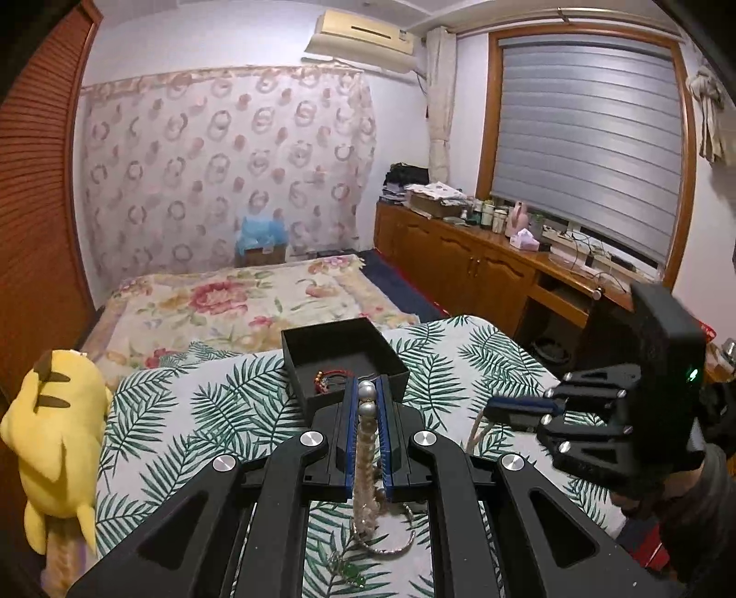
(1) Can you tell how far the point at (x=307, y=399) is from the camera?
Solution: Depth: 0.28 metres.
(2) Depth estimate for the point at (x=178, y=209), please.
Solution: Looks like 1.56 metres.
(3) How far from the camera would you say the point at (x=233, y=429) is?
Solution: About 0.28 metres.
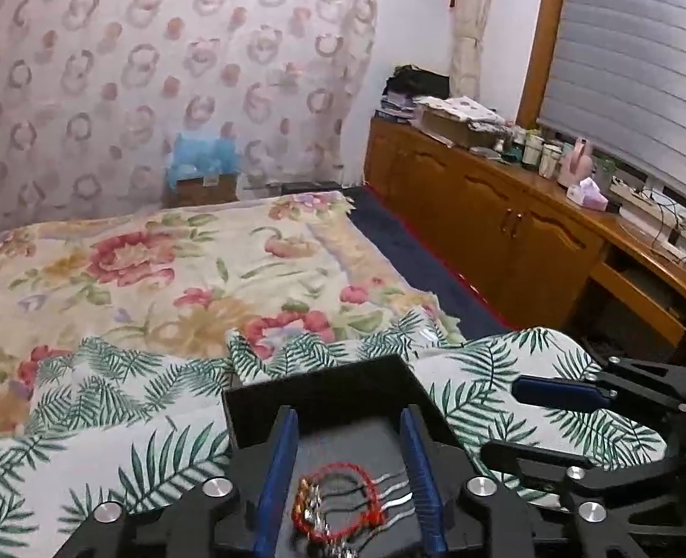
(4) Can you tell how far the point at (x=427, y=192) is from the camera?
Solution: Depth: 1.81 metres.
(5) Depth estimate for the point at (x=377, y=334), please.
Solution: Looks like 0.77 metres.
(6) How far from the camera would you say the point at (x=601, y=350) is?
Solution: About 1.29 metres.
